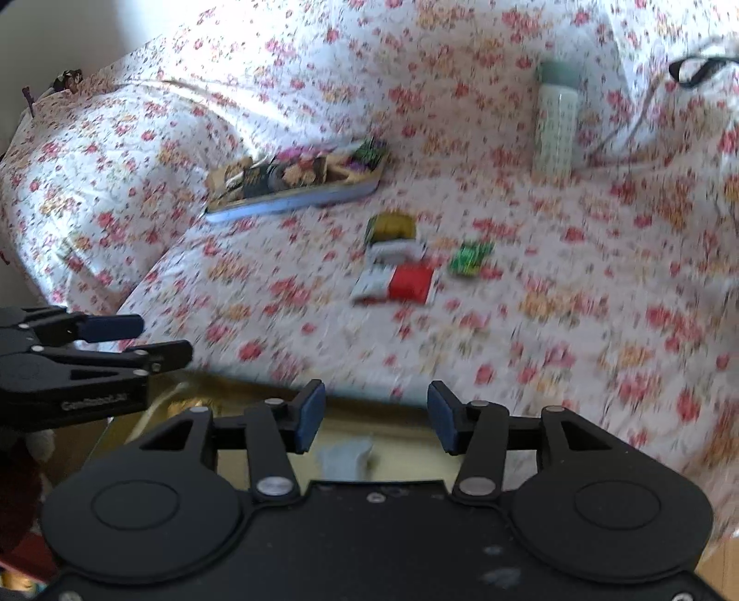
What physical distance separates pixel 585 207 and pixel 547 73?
0.213m

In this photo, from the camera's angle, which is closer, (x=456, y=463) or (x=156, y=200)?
(x=456, y=463)

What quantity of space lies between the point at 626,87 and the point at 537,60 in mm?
144

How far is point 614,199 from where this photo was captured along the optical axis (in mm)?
376

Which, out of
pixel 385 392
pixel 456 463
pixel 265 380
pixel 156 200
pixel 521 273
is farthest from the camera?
pixel 156 200

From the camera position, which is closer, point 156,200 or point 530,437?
point 530,437

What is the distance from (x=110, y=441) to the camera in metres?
0.232

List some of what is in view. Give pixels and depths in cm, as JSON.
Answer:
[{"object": "flat packets", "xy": [397, 282], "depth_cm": 31.0}, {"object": "soft bed", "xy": [577, 324], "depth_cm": 25.1}]

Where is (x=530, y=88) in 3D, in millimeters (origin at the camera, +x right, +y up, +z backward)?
(246, 350, -440)

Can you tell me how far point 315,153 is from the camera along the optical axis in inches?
20.80

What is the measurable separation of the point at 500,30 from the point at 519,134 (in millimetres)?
193

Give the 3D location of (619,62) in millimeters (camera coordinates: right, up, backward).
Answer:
(331, 333, -296)

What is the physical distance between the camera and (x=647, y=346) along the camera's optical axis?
21.3 cm

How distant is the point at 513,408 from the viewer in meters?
0.214

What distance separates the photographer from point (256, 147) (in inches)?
24.57

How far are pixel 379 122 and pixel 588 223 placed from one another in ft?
1.302

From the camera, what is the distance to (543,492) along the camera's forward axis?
5.1 cm

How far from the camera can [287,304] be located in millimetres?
336
